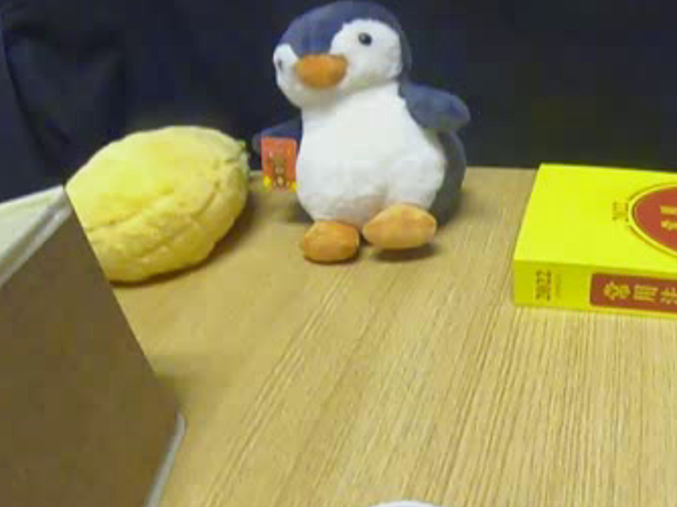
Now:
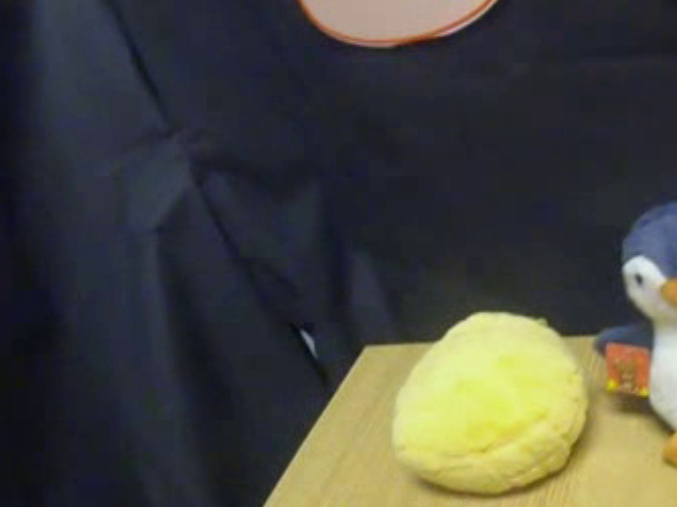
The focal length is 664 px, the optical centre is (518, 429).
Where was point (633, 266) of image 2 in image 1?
[277, 54]
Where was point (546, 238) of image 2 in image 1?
hidden
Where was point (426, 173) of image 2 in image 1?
[195, 31]
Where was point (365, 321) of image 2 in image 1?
hidden
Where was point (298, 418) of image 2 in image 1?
hidden
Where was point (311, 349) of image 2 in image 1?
hidden
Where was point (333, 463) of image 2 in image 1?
hidden
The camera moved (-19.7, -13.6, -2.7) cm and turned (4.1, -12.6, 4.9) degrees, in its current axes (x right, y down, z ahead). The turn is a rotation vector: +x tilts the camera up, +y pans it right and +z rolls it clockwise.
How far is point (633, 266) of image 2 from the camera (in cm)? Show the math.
Match in image 1: (277, 54)
Lens distortion: too large to triangulate
Depth ≈ 49.0 cm
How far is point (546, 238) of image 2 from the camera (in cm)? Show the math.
Match in image 1: hidden, so can't triangulate
Depth ≈ 80.4 cm
